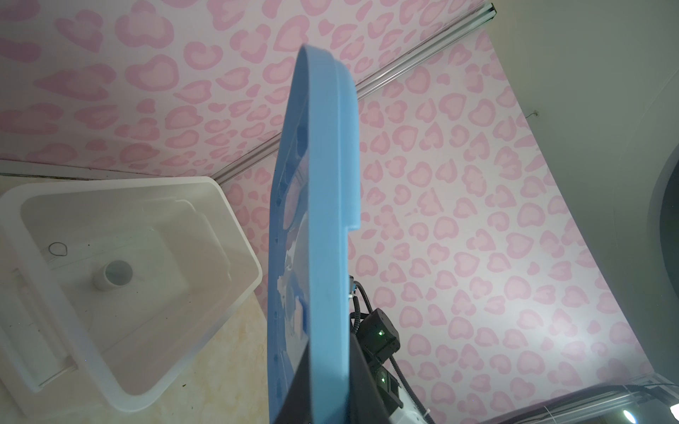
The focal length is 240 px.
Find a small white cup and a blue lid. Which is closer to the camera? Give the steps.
Small white cup: at (114, 276), depth ≈ 39.1 cm
Blue lid: at (314, 212), depth ≈ 7.2 cm
Depths: 7.2 < 39.1
Answer: blue lid
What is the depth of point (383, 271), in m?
0.755
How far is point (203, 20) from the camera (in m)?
0.331
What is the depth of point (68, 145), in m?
0.402
